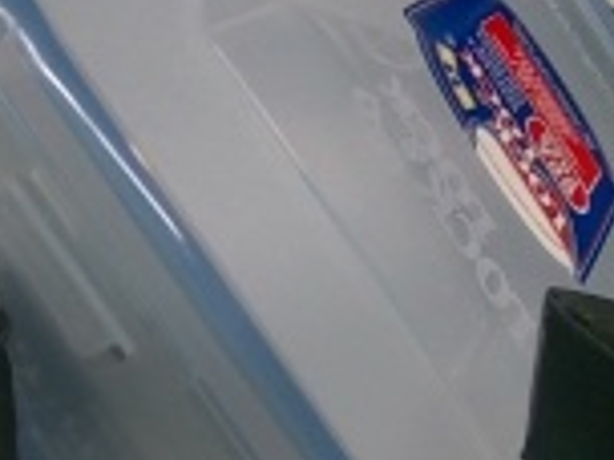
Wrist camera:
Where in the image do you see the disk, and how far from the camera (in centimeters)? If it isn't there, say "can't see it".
can't see it
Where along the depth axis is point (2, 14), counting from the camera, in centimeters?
7.1 centimeters
